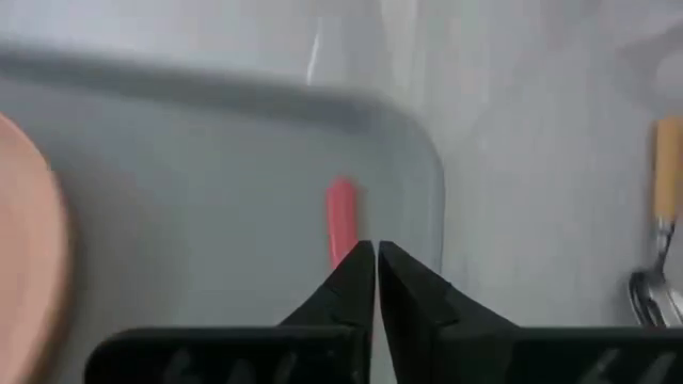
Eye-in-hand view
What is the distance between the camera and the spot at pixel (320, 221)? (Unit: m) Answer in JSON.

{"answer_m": 0.247}

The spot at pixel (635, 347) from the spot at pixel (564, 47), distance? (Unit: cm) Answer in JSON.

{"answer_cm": 37.6}

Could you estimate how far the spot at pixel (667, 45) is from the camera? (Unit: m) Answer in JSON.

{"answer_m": 0.336}

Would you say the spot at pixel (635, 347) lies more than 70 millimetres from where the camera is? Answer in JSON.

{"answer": false}

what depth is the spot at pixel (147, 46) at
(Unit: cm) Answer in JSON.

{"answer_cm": 28.8}

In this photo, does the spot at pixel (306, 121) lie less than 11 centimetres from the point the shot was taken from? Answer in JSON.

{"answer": false}

